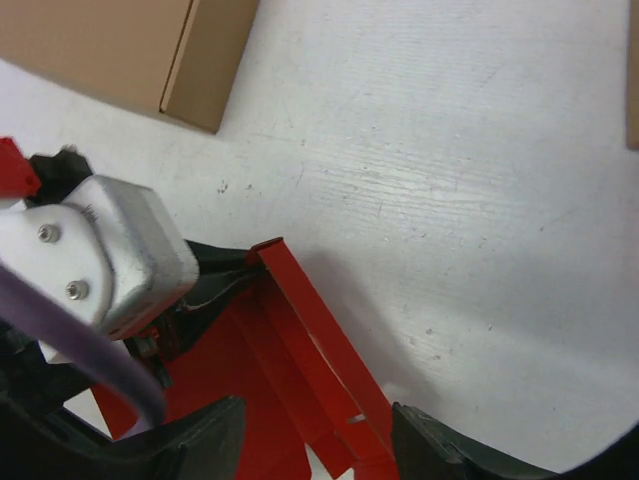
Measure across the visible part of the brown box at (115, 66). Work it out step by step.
Real size ≈ 17.8 cm
Opposite edges: (22, 66), (238, 66)
Size in pixels = 238 - 22 = 216 px
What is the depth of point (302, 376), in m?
0.28
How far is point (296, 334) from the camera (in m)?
0.28
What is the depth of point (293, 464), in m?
0.26
